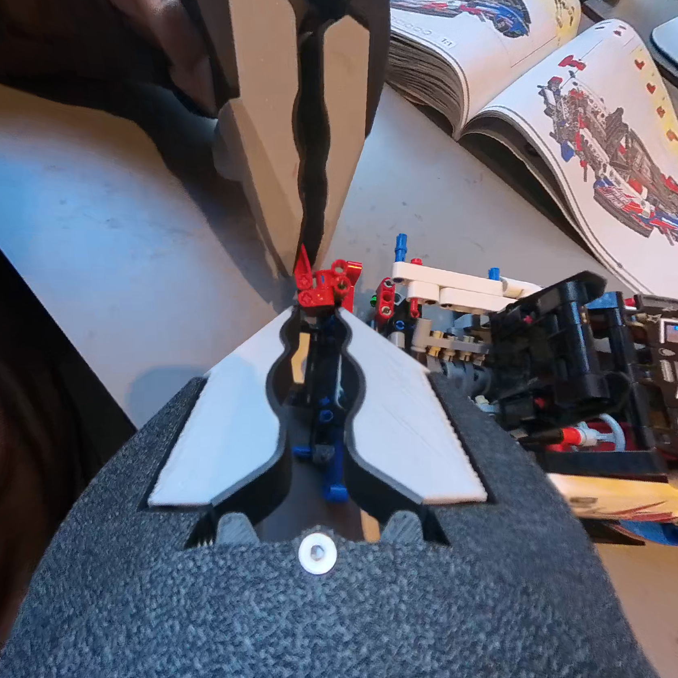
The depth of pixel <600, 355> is 153 mm.
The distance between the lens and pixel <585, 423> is 148 mm.
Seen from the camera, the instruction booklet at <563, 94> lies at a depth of 251 mm.
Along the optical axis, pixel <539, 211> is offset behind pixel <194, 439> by 186 mm.
